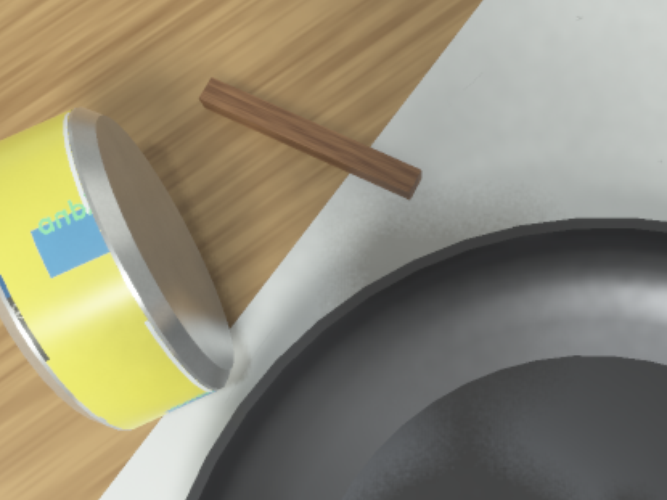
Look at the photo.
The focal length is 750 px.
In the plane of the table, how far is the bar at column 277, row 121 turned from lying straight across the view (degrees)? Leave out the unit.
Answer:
28
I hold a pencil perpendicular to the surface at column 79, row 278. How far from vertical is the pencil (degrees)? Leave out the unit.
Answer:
25
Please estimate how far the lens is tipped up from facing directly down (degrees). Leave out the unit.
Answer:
20
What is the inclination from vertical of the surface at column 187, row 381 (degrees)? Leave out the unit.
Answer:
13
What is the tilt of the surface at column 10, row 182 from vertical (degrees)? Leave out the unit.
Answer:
75
